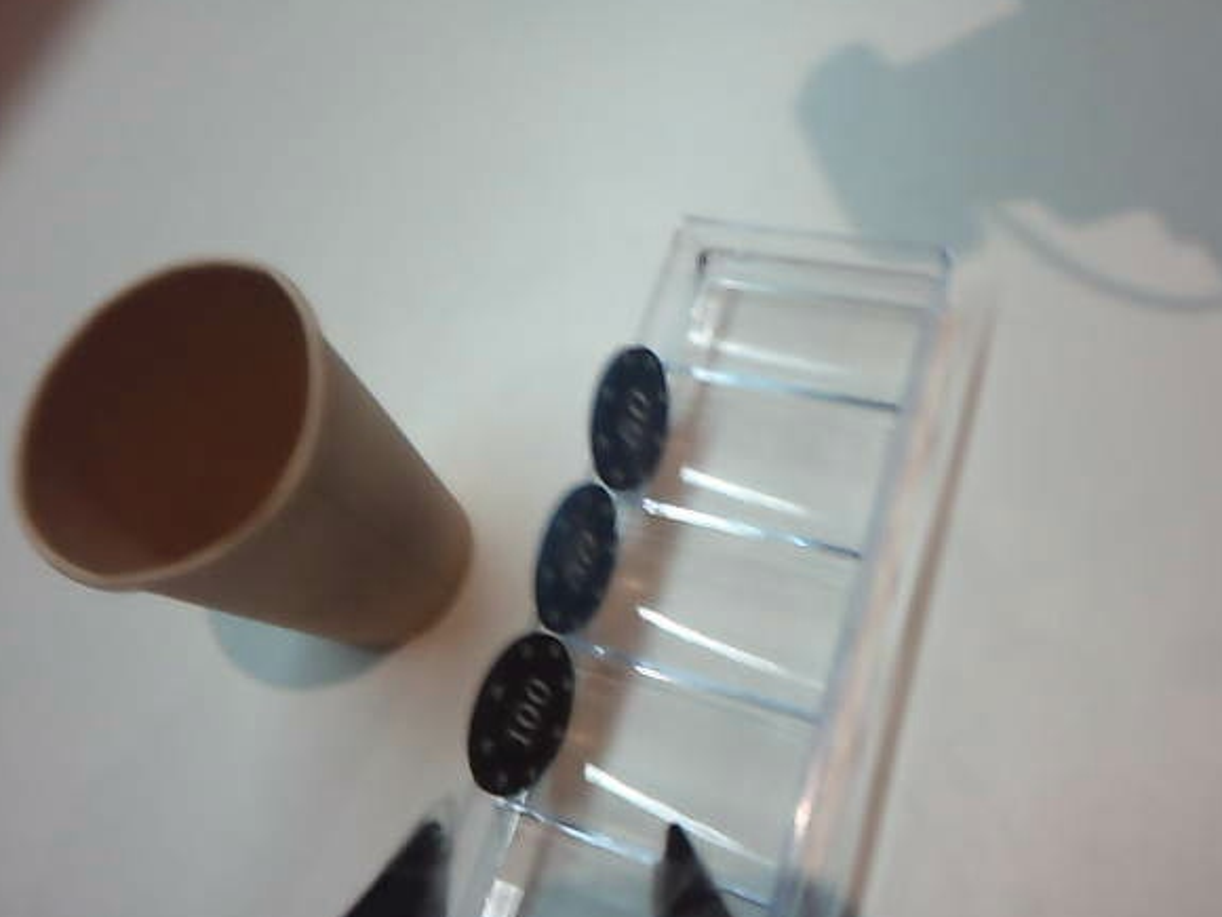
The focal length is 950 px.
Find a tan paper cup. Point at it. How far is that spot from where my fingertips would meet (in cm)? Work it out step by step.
Where the fingertips would meet: at (550, 862), depth ≈ 9.5 cm
Tan paper cup: at (211, 464), depth ≈ 23.4 cm
Forward = object depth - fingertip depth = 23.4 - 9.5 = 13.9 cm
Right of the fingertips ≈ -9.6 cm
Down from the fingertips ≈ -4.1 cm
Distance = sqrt(forward^2 + right^2 + down^2) = sqrt(13.9^2 + (-9.6)^2 + (-4.1)^2) = 17.4 cm
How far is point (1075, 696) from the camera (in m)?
0.22
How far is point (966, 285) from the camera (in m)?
0.27
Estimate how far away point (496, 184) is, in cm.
33.0
